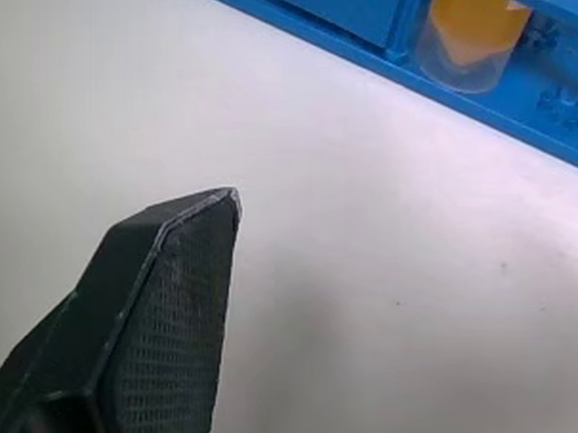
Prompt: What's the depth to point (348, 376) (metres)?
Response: ~0.160 m

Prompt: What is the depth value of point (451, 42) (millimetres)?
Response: ~209 mm

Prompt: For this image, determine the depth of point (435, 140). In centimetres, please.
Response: ~20.8 cm

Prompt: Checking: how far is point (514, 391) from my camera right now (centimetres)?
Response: ~16.3 cm

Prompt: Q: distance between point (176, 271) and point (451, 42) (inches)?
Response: ~5.9 in

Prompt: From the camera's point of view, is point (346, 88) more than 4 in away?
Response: Yes

